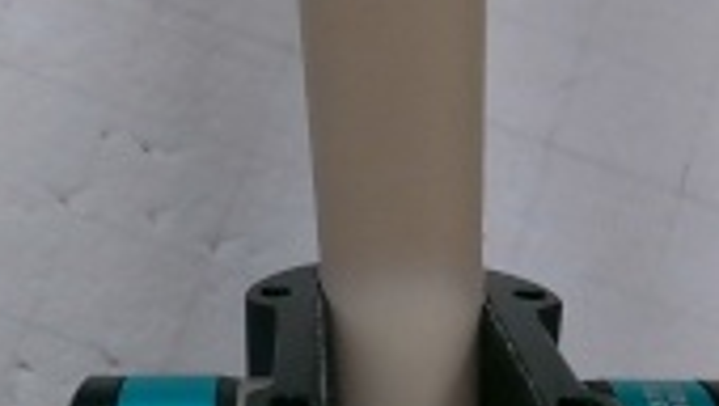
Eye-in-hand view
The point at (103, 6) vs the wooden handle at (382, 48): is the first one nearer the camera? No.
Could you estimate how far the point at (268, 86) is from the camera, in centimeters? 15.6 cm.
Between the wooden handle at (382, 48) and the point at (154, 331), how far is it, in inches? 3.2 in.
